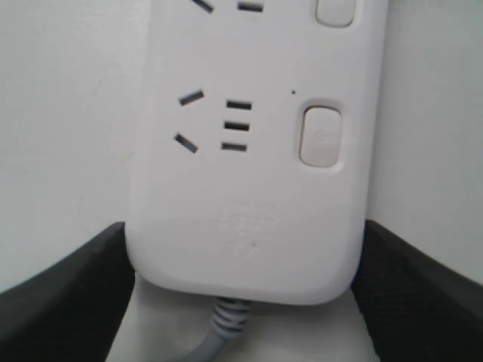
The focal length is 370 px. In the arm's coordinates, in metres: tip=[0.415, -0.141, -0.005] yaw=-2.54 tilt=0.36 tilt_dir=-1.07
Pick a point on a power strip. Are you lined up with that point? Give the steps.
Power strip: at (249, 196)
Going straight down, the gripper lands at: (245, 263)
Offset right in the picture ~ 0.001 m
Offset up in the picture ~ 0.022 m
Picture right, in the arm's axes = (cos(yaw), sin(yaw)) = (cos(-2.54), sin(-2.54)) = (-0.824, -0.566)
Picture up, in the arm's axes = (-sin(yaw), cos(yaw)) = (0.566, -0.824)
Move = offset right * picture right + offset up * picture up = 0.001 * (-0.824, -0.566) + 0.022 * (0.566, -0.824) = (0.012, -0.019) m
Goal = tip + move = (0.415, -0.141) + (0.012, -0.019) = (0.427, -0.160) m
Length of the move = sqrt(0.012**2 + (-0.019)**2) = 0.022 m
Lined up (within 0.02 m)? 0.022 >= 0.02, so no
